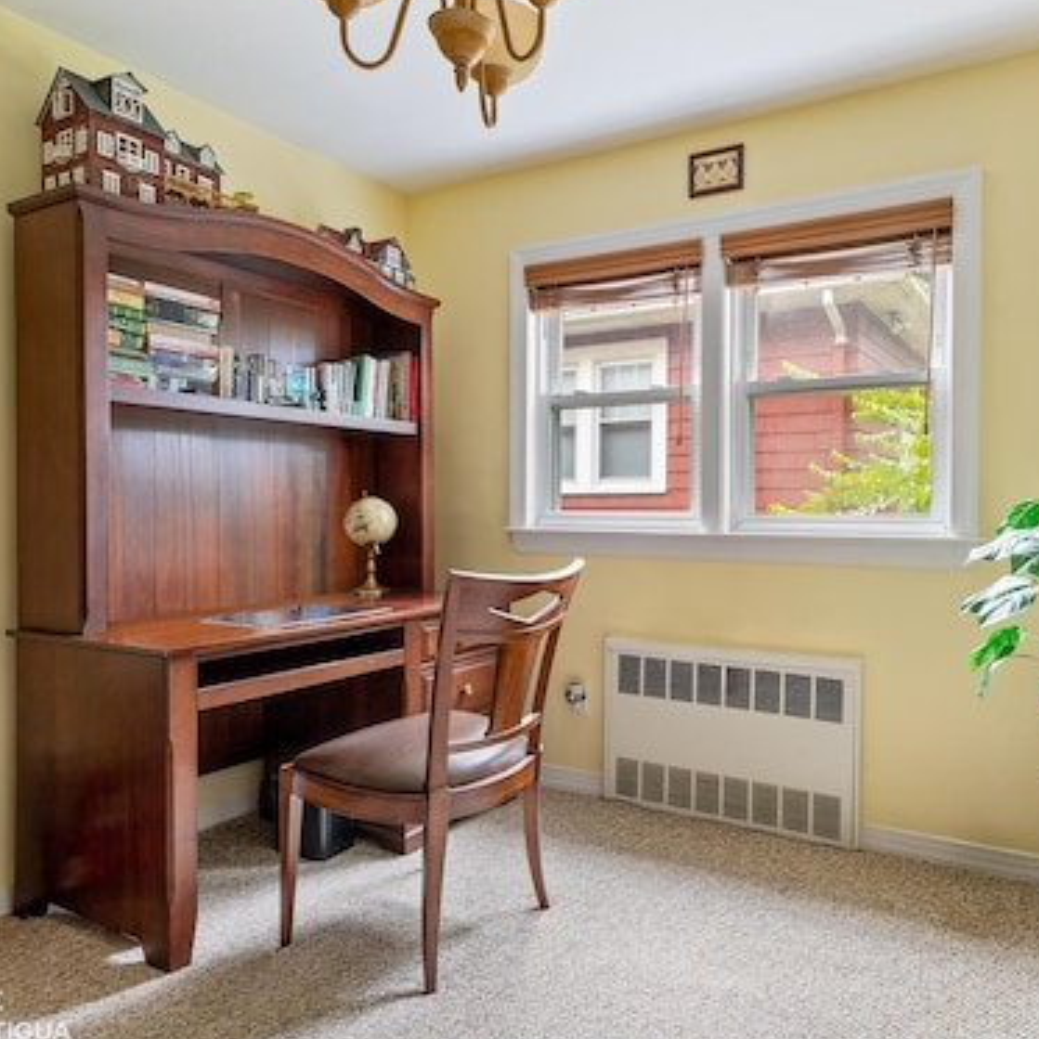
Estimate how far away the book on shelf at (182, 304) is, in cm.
244.5
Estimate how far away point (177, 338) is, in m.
2.406
